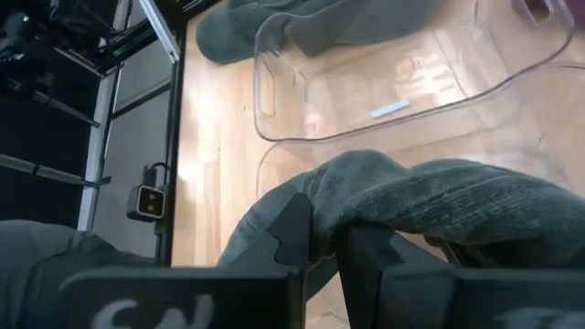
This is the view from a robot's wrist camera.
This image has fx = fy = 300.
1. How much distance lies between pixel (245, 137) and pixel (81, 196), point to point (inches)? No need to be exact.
106 inches
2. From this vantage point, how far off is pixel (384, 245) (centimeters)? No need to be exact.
7 centimeters
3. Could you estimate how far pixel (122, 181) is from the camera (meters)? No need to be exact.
2.27 meters
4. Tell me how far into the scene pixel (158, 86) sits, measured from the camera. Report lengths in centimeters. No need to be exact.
252 centimeters
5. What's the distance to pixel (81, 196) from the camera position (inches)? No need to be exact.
98 inches
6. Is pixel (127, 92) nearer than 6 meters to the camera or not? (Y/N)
Y
